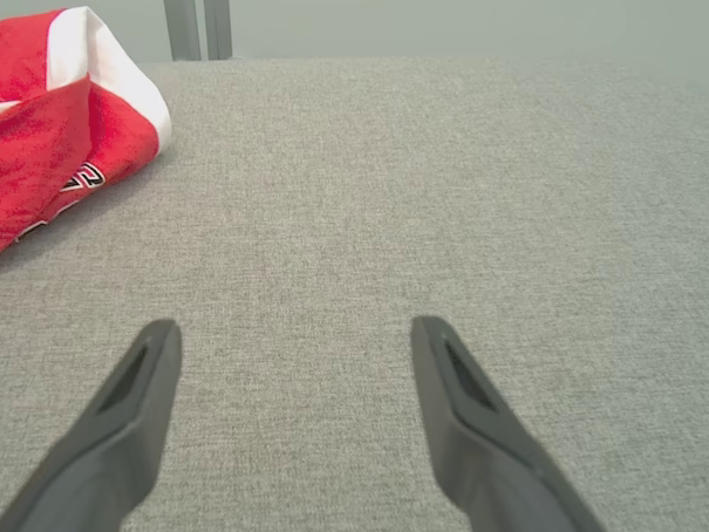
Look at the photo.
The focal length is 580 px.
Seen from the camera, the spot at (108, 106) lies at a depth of 10 in.
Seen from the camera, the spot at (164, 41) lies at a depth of 28 in.
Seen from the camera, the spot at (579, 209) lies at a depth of 12 in.
